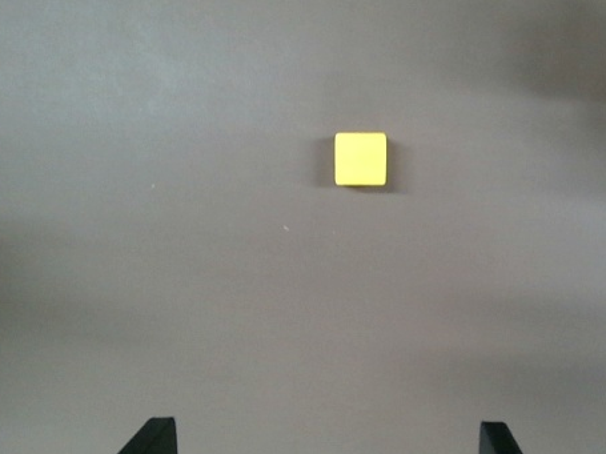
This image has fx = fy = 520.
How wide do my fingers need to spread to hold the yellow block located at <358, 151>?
Approx. 2.0 in.
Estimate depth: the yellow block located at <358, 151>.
Approx. 19.9 in.
